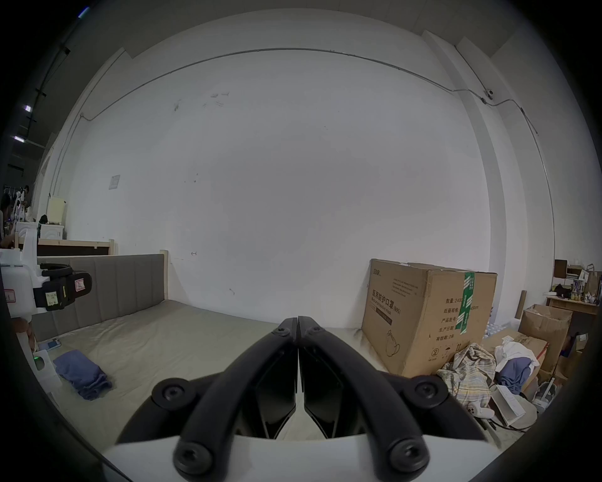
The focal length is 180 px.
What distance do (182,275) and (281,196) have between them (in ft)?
3.165

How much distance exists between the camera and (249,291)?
1149mm

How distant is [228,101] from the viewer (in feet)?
3.952

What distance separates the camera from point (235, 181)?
46.21 inches

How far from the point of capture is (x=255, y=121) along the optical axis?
118.7 centimetres

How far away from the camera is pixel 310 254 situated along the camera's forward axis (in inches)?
45.08

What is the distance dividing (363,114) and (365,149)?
1.178 ft

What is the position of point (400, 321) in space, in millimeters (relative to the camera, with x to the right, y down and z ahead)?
(443, 357, 662)

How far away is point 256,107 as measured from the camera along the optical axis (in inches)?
46.94

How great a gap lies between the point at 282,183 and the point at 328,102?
826 mm

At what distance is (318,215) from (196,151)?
1.140 m

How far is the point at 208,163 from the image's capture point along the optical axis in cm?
118.6

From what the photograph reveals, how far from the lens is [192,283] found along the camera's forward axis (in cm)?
116.0

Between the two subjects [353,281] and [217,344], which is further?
[353,281]

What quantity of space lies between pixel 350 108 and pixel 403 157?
1.940 ft

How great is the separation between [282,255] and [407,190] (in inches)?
40.00

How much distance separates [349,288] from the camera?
3.717ft

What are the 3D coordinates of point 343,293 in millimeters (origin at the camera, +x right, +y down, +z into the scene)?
(280, 349, 1133)

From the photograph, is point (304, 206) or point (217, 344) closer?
point (217, 344)

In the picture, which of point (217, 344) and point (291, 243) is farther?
point (291, 243)

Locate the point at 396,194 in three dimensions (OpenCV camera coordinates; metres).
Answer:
(0.682, -0.338, 1.133)
